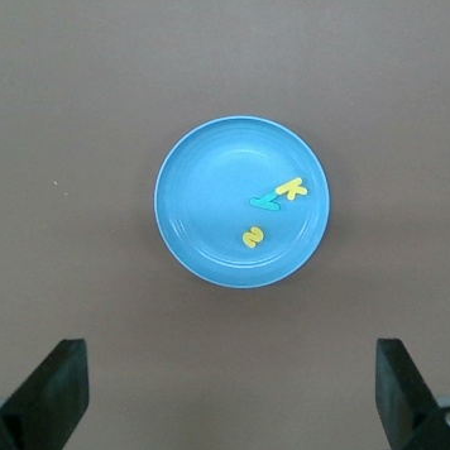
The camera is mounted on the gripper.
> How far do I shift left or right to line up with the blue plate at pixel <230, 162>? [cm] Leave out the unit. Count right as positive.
-2.9
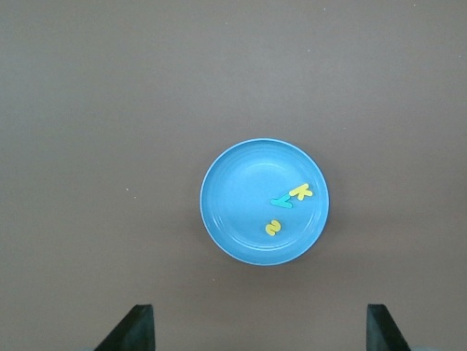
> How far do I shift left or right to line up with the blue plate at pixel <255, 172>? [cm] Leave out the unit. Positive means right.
-3.5
